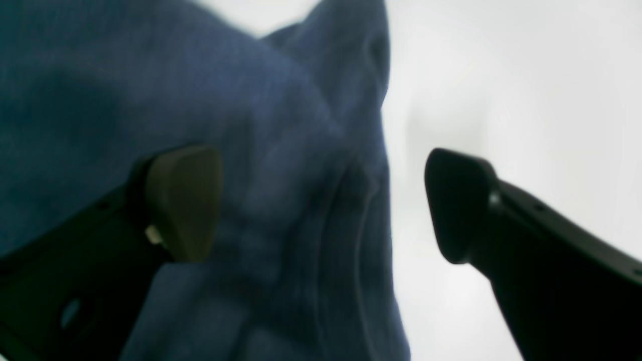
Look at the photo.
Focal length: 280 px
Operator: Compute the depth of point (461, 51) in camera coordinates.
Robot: 19.5 cm.
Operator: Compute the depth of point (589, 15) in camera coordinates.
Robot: 20.9 cm.
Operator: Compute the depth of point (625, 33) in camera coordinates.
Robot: 21.0 cm.
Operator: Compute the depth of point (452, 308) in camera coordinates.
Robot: 18.6 cm.
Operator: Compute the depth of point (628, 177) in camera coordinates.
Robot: 20.0 cm.
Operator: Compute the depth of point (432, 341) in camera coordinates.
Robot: 18.3 cm.
